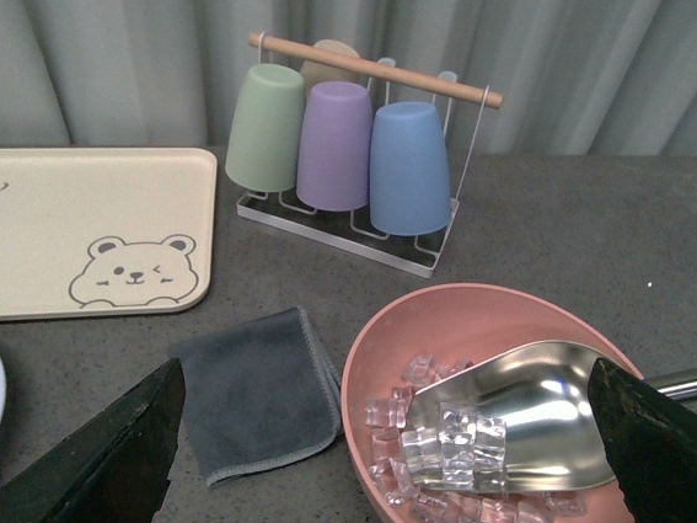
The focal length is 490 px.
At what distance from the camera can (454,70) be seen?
65.5cm

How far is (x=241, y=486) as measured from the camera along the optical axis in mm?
333

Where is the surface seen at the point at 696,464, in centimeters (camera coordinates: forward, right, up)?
(7.5, 5.3, -3.1)

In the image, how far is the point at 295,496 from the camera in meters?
0.332

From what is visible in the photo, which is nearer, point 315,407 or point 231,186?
point 315,407

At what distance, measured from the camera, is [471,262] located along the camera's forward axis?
535 millimetres

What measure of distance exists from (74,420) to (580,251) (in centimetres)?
53.4

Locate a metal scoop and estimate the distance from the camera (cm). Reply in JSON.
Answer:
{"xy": [521, 410], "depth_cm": 32.4}

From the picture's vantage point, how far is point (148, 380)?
0.090 metres

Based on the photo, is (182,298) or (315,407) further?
(182,298)

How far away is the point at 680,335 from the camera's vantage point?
486 millimetres

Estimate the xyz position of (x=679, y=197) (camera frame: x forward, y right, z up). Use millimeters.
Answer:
(685, 460, 89)

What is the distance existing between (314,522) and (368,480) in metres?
0.099

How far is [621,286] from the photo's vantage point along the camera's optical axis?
0.532m

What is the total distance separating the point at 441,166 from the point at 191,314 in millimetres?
263

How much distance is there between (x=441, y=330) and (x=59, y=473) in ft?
1.091

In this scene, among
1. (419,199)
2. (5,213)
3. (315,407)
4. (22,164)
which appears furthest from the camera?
(22,164)

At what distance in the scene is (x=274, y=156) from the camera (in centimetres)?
47.3
